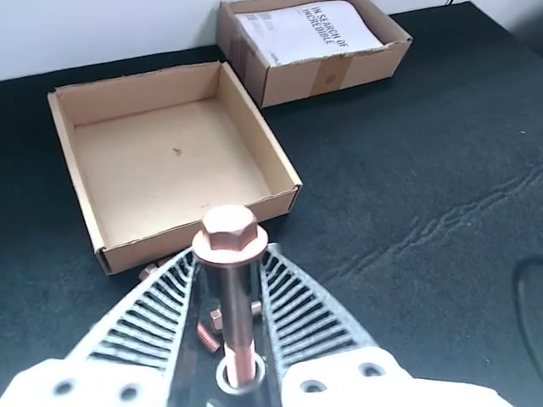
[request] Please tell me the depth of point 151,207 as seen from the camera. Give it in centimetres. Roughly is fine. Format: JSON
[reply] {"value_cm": 30}
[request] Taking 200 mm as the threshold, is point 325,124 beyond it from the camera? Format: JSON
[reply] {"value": true}
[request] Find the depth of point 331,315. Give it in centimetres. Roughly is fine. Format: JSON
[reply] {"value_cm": 9}
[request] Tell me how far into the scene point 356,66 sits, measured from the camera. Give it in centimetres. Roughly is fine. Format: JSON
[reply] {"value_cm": 41}
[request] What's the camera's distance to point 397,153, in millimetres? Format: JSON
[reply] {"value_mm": 401}
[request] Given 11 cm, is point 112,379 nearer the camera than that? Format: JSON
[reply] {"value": true}
